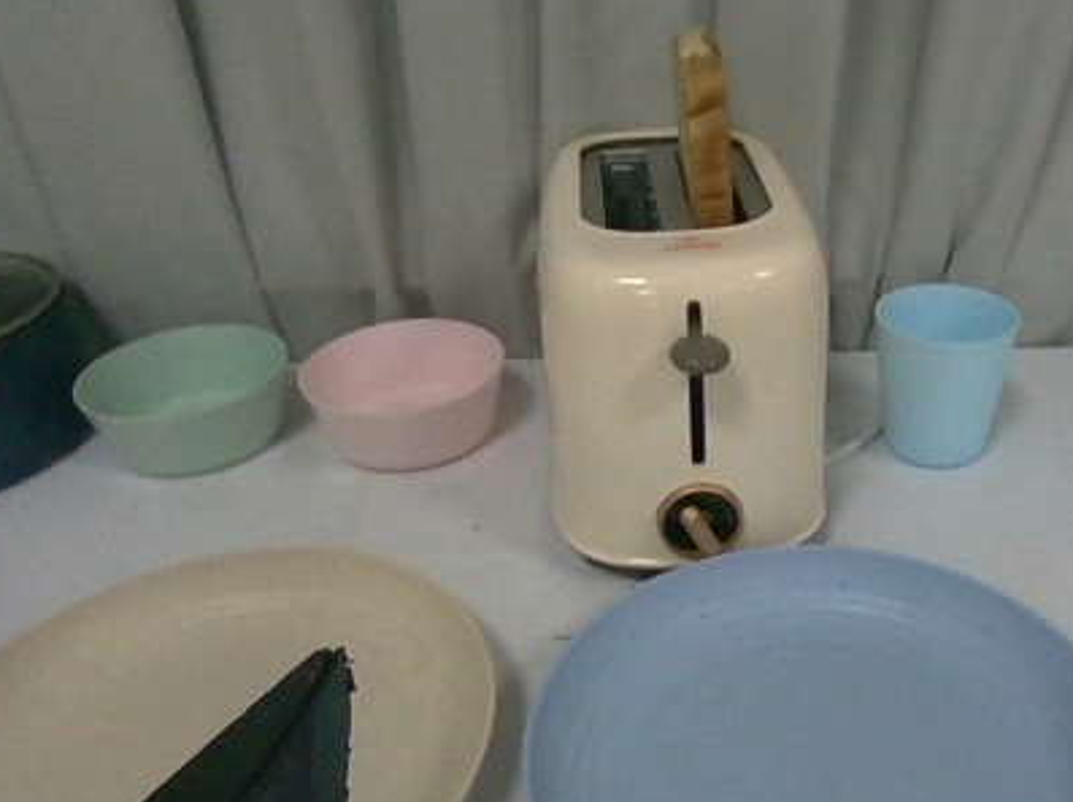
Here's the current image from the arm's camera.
**how wide the green bowl at (155, 382) is?**
4.6 inches

**Report the depth value at the light blue plate at (839, 792).**
15.9 inches

**If you measured from the camera, would the green bowl at (155, 382) or the beige plate at (71, 725) be closer?**
The beige plate

**Judging from the image, how far is the beige plate at (71, 725) from the light blue plate at (839, 792)?**
12.2 inches

